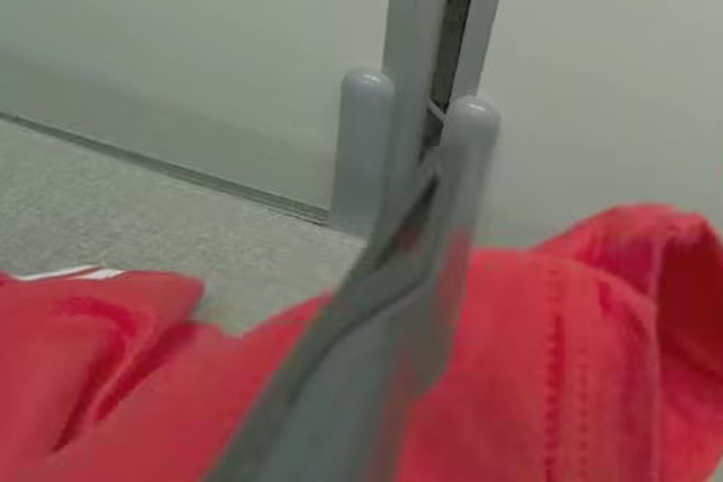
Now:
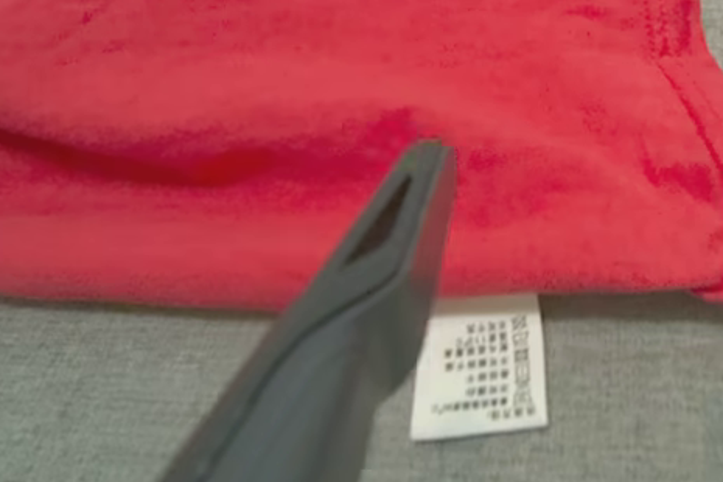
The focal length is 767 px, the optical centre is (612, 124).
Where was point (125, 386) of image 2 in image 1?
out of view
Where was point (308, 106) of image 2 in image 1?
out of view
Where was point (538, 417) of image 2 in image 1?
out of view
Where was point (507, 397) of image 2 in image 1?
out of view
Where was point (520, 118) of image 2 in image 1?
out of view
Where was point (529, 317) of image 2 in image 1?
out of view
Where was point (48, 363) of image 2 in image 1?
out of view
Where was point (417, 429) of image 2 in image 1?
out of view
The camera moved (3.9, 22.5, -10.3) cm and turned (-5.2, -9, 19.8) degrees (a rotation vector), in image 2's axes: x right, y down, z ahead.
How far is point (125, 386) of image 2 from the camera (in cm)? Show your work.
In image 1: out of view, so can't triangulate
Depth by eye ≈ 15.2 cm
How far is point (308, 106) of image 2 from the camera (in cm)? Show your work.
In image 1: out of view, so can't triangulate
Depth by eye ≈ 17.5 cm
